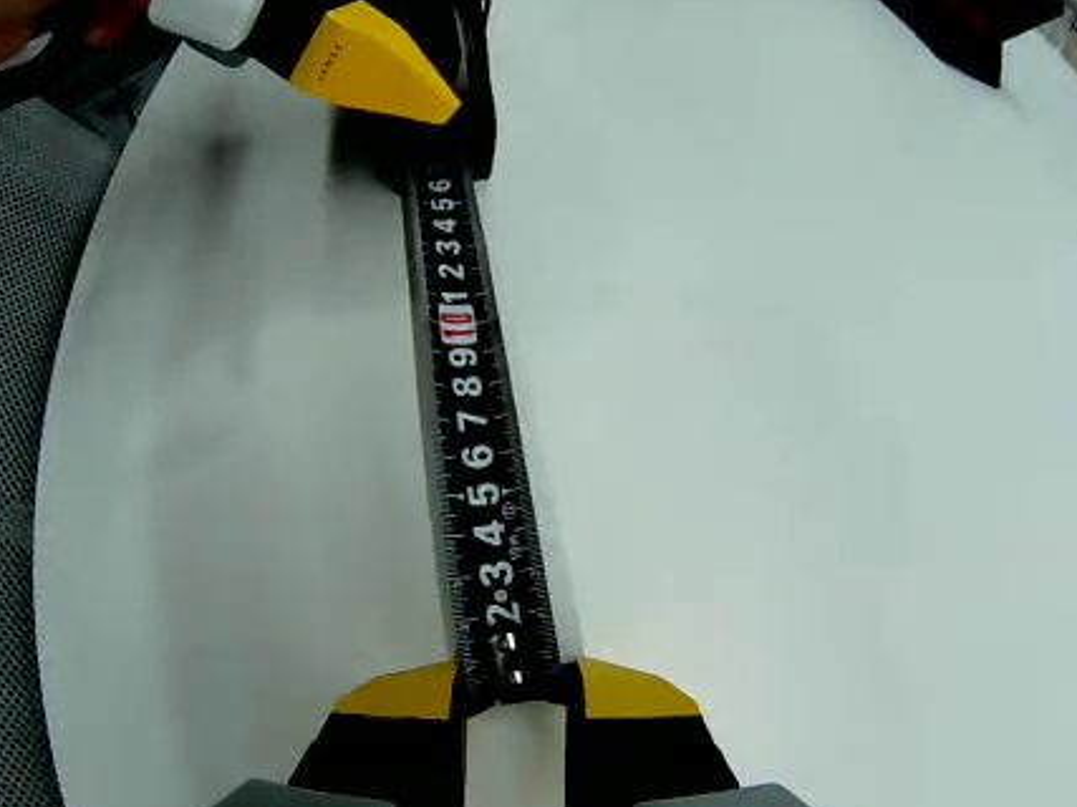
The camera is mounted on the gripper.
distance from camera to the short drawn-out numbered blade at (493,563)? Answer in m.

Looks like 0.115 m.

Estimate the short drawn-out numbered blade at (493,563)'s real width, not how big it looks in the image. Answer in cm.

It's about 2.2 cm across.

